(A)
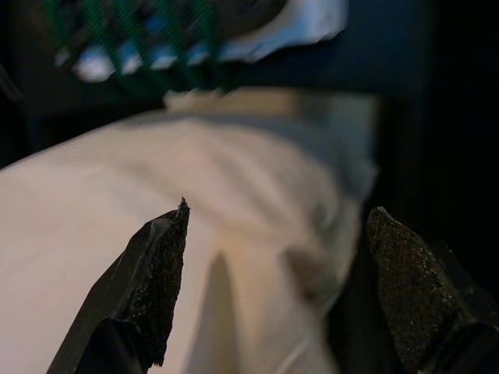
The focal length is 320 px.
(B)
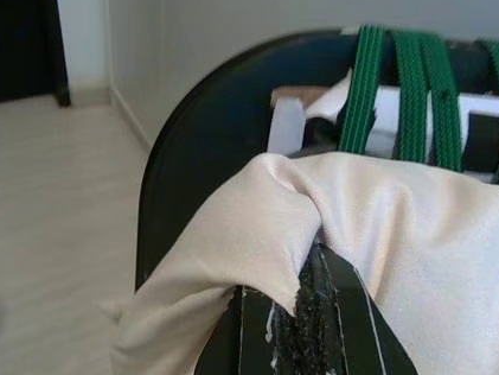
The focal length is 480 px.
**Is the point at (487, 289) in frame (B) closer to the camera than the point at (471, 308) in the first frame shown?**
No.

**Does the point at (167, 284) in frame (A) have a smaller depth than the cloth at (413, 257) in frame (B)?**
Yes.

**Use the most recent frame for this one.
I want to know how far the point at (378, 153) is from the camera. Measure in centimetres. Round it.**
28 centimeters.

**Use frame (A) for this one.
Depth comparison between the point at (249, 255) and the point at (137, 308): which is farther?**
The point at (249, 255).

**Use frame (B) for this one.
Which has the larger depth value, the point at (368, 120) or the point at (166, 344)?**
The point at (368, 120).

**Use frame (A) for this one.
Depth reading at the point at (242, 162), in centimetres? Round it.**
21 centimeters.

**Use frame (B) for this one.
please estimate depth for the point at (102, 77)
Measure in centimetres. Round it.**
131 centimeters.

